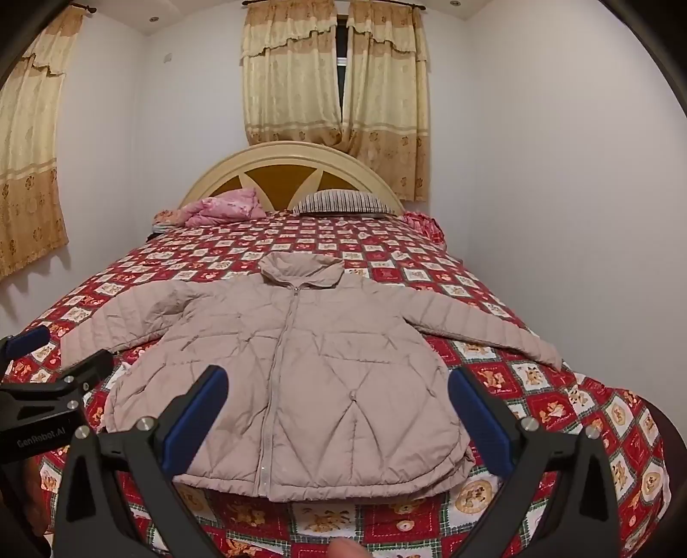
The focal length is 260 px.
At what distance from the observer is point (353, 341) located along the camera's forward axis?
32.6 centimetres

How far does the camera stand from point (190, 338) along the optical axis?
335 mm

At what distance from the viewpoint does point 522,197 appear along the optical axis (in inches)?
48.01

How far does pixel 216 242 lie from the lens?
101.0 cm

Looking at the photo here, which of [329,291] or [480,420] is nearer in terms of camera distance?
[480,420]

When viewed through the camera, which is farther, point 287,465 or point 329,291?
point 329,291

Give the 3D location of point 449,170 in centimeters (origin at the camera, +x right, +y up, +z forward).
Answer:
(89.7, 96.4, 177.9)

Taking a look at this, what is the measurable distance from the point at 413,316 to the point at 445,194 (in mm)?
1808

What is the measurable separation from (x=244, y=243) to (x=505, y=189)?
160.5cm

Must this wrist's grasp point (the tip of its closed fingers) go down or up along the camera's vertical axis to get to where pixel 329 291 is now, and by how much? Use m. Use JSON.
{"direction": "up", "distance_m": 0.040}

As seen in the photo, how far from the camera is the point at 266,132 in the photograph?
5.519ft

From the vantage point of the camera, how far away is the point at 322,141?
172.6cm

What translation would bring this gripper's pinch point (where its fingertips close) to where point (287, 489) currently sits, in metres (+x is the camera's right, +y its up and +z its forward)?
(-0.037, -0.109, 0.024)

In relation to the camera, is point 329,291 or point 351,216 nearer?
point 329,291

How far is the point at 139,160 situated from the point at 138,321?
87.09 inches

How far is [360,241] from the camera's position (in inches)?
40.29

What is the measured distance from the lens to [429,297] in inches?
19.00

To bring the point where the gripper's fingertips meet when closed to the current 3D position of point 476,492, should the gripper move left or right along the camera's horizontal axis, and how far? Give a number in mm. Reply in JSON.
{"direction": "right", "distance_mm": 131}

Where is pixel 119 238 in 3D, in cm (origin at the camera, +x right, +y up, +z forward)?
(-185.2, 46.3, 165.8)

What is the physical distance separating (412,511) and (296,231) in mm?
1139

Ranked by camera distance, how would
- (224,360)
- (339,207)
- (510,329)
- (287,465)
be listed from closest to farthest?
1. (287,465)
2. (224,360)
3. (510,329)
4. (339,207)

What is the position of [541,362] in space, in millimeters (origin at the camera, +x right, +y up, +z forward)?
(339, -116, 325)

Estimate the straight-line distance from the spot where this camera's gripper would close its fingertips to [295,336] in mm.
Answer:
216

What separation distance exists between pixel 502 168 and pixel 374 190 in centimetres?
96.2

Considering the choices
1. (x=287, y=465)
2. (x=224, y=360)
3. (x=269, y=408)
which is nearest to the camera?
(x=287, y=465)

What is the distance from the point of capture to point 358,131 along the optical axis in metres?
1.678

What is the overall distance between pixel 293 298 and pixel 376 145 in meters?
1.716
